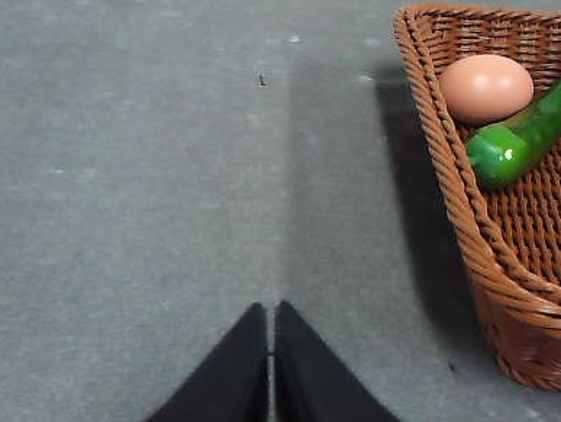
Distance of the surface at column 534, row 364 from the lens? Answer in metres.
0.258 m.
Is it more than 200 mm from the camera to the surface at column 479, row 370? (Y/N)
Y.
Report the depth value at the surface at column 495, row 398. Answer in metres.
0.268 m.
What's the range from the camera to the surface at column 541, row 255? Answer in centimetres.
32.5 cm.
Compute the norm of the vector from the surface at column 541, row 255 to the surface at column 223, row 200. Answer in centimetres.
16.3 cm.
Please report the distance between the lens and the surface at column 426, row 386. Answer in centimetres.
27.0 cm.
